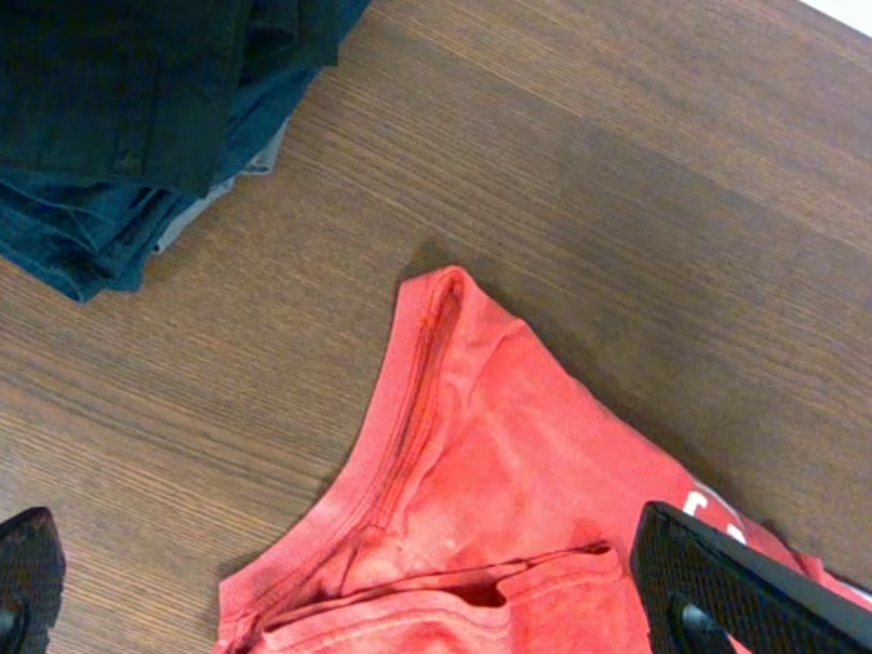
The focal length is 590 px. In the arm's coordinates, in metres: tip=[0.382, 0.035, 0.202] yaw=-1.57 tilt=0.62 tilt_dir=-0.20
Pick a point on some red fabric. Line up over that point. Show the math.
Red fabric: at (456, 551)
Where the gripper would land: (291, 456)
Offset right in the image ≈ 0.085 m
Offset up in the image ≈ -0.048 m
Image right, in the arm's axes = (cos(yaw), sin(yaw)) = (cos(-1.57), sin(-1.57)) = (0.001, -1.000)
Image up, in the arm's axes = (-sin(yaw), cos(yaw)) = (1.000, 0.001)
Move = offset right × image right + offset up × image up = 0.085 × (0.001, -1.000) + (-0.048) × (1.000, 0.001) = (-0.048, -0.085) m
Target = tip + move = (0.382, 0.035) + (-0.048, -0.085) = (0.334, -0.050) m
Length of the move = √((-0.048)² + (-0.085)²) = 0.098 m
Already lined up (within 0.02 m)? 0.098 ≥ 0.02, so no
